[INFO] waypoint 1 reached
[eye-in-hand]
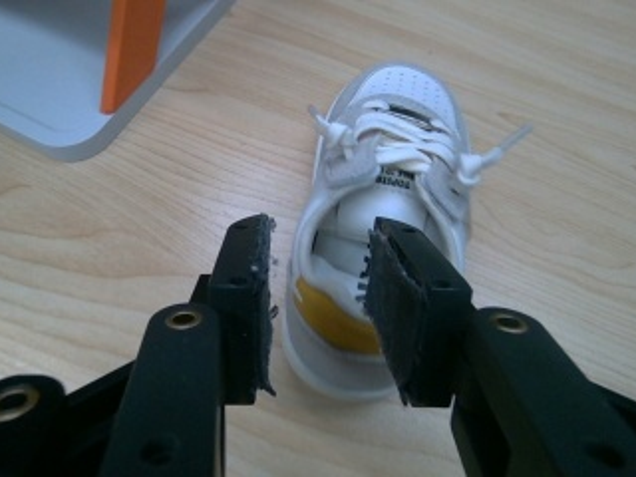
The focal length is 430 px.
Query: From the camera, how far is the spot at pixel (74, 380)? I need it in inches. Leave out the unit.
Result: 6.6
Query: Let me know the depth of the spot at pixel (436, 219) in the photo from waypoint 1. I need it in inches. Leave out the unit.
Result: 5.3
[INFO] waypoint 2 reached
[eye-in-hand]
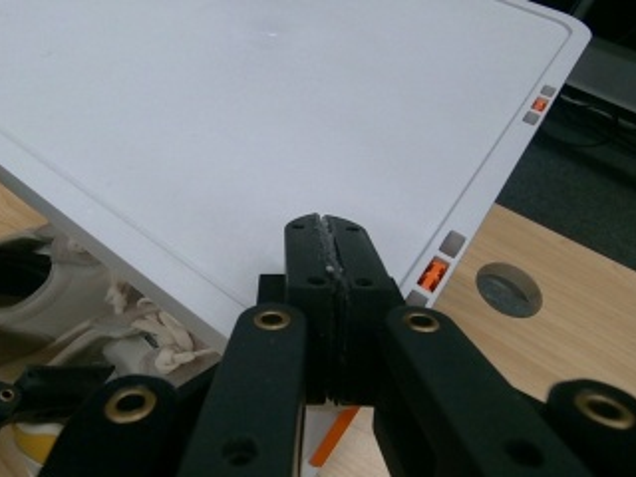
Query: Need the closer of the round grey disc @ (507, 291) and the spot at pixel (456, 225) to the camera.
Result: spot at pixel (456, 225)
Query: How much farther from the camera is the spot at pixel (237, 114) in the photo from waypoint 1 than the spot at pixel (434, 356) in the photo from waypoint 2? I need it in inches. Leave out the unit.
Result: 6.7
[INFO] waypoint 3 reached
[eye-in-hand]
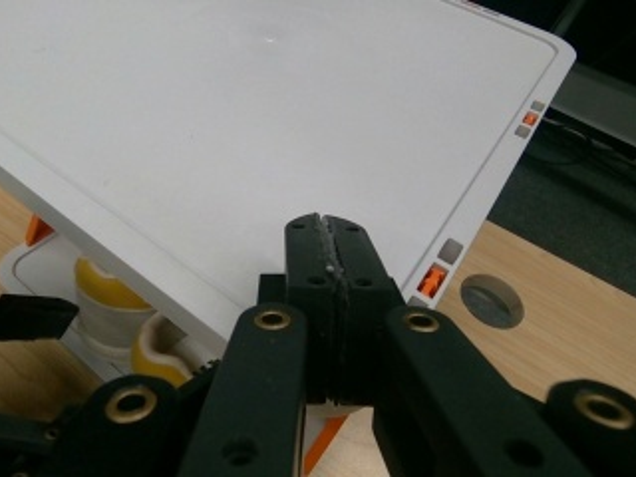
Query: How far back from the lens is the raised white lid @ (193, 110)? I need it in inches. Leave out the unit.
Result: 6.2
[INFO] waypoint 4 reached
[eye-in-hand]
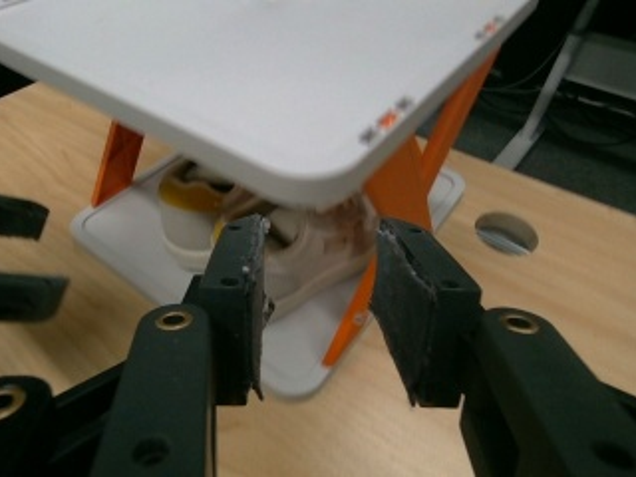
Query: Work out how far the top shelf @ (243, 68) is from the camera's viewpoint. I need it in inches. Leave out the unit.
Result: 7.5
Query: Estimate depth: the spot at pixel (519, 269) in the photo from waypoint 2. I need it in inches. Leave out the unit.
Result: 14.0
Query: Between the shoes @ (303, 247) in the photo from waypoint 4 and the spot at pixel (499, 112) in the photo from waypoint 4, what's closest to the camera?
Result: shoes @ (303, 247) in the photo from waypoint 4
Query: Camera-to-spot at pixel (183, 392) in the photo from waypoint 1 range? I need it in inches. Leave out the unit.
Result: 2.2
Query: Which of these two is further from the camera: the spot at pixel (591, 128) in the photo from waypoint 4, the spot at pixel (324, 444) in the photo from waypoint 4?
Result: spot at pixel (591, 128) in the photo from waypoint 4
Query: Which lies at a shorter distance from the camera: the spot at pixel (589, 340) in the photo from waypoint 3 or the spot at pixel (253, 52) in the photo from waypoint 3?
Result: spot at pixel (253, 52) in the photo from waypoint 3
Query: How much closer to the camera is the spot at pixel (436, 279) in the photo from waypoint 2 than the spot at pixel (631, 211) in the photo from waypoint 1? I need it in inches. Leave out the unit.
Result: 4.4
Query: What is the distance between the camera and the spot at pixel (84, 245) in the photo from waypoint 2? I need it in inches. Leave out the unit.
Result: 4.6
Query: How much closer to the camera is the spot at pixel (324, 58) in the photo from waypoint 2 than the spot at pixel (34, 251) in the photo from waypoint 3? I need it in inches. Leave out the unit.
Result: 3.6
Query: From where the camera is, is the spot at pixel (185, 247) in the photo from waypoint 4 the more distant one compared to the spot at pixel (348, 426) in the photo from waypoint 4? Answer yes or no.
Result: yes
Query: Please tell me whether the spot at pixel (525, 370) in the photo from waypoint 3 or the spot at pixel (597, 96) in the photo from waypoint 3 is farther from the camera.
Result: spot at pixel (597, 96) in the photo from waypoint 3
